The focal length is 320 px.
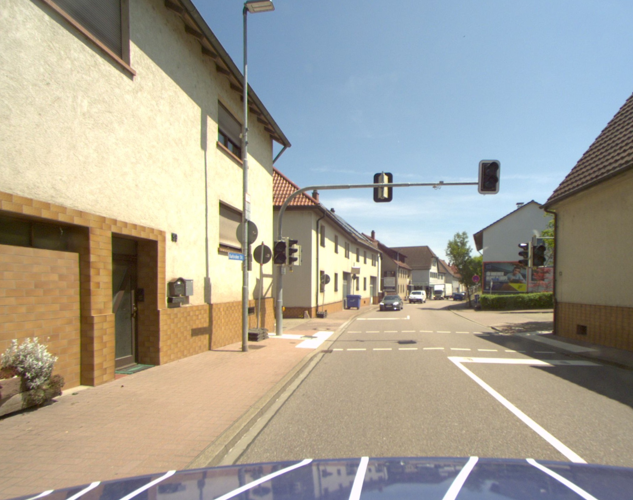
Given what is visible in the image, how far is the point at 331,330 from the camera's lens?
544 inches

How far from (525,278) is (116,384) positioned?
29.5 m

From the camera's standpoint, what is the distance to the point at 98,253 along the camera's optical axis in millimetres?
5485

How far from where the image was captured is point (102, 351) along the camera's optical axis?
209 inches

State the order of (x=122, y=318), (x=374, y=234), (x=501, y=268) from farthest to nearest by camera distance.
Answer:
(x=374, y=234), (x=501, y=268), (x=122, y=318)

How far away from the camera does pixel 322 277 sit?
2063 centimetres

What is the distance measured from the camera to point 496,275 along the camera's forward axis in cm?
2697

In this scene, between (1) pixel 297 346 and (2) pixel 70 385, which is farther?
(1) pixel 297 346

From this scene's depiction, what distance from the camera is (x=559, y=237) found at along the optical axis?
10096 millimetres

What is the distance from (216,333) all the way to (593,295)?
10.6m

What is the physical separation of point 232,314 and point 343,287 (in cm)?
1735

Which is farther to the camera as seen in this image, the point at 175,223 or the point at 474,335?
the point at 474,335

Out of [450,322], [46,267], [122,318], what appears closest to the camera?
[46,267]

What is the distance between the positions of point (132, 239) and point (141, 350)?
2069mm

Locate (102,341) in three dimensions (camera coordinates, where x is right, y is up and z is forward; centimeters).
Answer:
(-318, -142, 531)

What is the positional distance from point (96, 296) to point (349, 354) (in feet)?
18.5

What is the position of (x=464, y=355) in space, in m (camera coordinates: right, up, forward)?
(3.73, -2.62, 7.34)

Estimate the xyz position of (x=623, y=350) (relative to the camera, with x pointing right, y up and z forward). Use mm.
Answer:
(8019, -2551, 7005)

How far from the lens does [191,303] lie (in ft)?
24.7

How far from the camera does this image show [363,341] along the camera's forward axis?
1014 centimetres

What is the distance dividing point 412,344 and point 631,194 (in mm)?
6876

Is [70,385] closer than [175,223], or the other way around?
[70,385]

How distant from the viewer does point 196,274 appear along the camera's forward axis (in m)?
7.74
